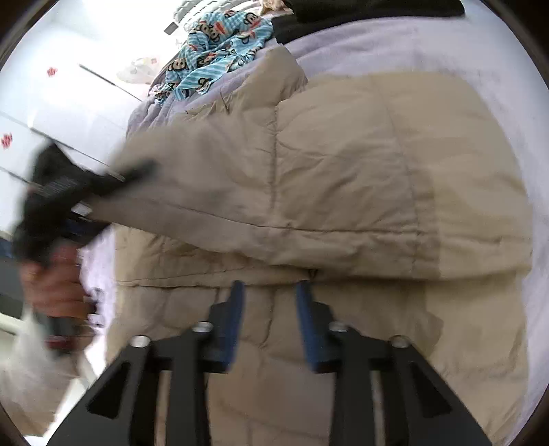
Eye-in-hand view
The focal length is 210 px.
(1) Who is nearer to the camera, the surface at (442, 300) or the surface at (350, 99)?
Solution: the surface at (442, 300)
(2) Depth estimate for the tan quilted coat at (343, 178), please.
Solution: 132 mm
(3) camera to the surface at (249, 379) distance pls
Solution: 134 mm
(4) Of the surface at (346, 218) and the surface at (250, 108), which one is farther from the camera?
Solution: the surface at (250, 108)
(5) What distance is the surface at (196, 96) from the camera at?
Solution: 409 mm
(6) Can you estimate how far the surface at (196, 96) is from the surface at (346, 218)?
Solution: 479 mm
